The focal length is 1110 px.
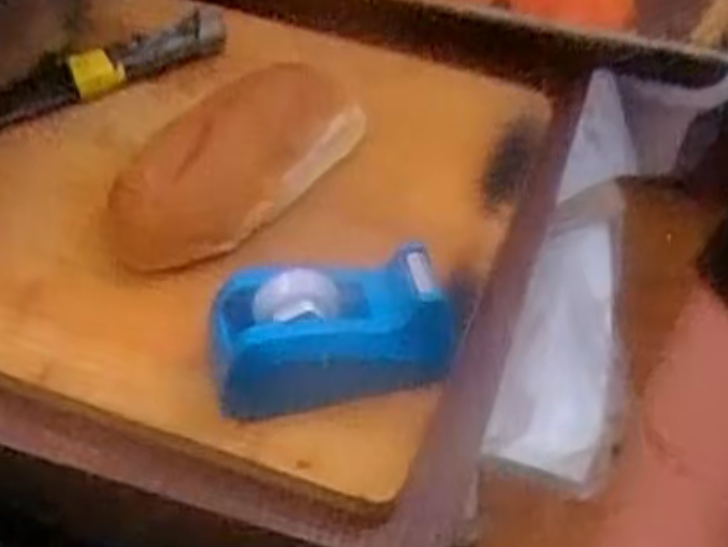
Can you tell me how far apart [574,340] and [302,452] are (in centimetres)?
73.3

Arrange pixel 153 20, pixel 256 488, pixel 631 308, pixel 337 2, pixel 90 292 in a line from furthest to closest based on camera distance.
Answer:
pixel 631 308 → pixel 337 2 → pixel 153 20 → pixel 90 292 → pixel 256 488

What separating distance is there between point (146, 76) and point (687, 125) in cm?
101.0

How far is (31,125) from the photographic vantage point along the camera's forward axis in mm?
623

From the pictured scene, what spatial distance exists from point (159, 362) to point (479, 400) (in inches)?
6.41

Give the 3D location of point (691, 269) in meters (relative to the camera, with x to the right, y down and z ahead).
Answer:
(0.348, -0.004, 1.194)

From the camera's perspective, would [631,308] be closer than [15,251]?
No

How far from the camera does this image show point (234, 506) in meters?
0.519

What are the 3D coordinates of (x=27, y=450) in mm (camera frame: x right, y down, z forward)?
(-167, 88, 541)

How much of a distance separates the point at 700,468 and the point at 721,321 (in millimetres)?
49

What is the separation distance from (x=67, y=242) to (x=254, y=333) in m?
0.148

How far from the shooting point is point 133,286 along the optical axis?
1.879 ft

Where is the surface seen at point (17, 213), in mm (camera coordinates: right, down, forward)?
(-191, -33, 606)

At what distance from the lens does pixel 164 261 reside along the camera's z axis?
0.587 meters

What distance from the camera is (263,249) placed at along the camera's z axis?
0.598 m

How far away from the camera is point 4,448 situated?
54.3 cm

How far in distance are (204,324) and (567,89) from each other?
299 mm

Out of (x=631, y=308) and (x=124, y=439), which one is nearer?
(x=124, y=439)

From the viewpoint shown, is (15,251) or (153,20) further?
(153,20)

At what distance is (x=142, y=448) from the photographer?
53.0cm

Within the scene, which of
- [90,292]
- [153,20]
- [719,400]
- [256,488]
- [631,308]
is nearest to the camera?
[719,400]

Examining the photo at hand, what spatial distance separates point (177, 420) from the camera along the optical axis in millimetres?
531

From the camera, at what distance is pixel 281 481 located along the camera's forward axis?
1.693ft
